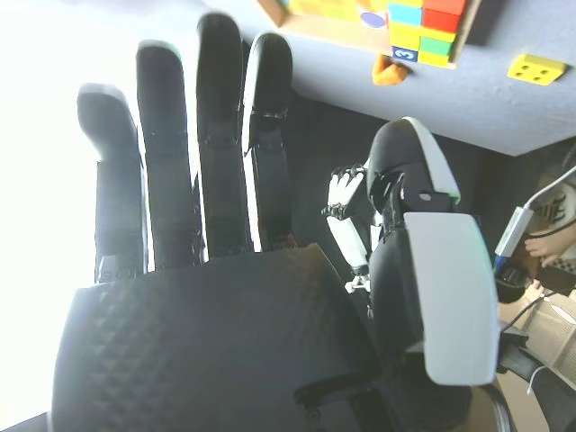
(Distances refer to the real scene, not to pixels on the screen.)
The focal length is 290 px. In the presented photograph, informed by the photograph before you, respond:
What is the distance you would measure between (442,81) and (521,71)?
5.12 inches

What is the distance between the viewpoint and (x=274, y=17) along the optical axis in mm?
352

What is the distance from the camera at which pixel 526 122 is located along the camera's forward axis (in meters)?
0.441

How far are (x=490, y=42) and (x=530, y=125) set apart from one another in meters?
0.250

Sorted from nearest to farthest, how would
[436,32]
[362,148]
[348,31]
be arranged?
[436,32] → [348,31] → [362,148]

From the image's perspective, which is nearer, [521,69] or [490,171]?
[521,69]

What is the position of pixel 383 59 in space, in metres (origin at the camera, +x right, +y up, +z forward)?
(0.134, 0.246, 0.402)

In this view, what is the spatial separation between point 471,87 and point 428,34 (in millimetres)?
205

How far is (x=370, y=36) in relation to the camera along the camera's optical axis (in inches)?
12.95

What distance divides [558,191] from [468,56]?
0.908m

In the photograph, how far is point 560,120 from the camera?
38.7 centimetres

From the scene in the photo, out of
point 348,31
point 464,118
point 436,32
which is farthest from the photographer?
point 464,118

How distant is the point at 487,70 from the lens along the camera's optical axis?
0.336 meters

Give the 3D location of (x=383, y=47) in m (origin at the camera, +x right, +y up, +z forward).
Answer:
(0.110, 0.215, 0.326)

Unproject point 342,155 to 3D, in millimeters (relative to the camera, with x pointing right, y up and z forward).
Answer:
(150, 220, 825)

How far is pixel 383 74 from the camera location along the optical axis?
1.355 ft

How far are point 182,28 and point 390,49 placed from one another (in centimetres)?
32.6

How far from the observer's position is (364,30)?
33.0 cm

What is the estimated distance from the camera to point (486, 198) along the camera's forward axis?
3.134 feet

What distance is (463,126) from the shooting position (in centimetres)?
57.2

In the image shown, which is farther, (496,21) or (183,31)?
(183,31)

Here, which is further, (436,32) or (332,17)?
(332,17)

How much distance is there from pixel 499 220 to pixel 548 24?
0.899m
